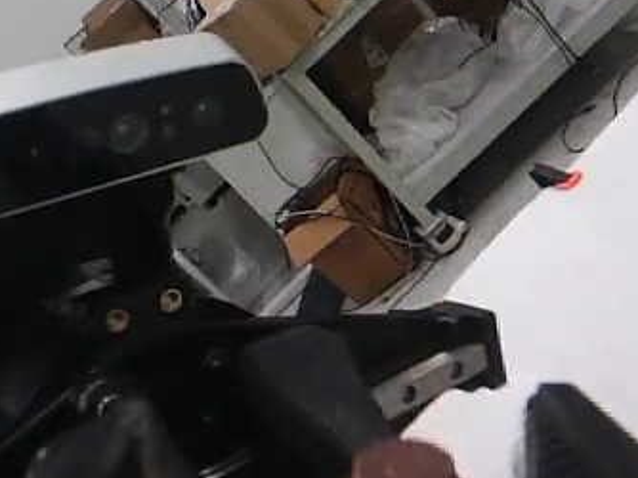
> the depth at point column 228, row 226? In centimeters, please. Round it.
339 centimeters
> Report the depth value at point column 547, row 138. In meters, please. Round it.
2.35 meters
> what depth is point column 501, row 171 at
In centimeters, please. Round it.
241 centimeters
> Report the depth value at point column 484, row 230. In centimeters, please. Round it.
226 centimeters
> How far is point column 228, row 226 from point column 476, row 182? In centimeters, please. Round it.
119 centimeters
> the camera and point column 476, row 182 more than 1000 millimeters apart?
yes
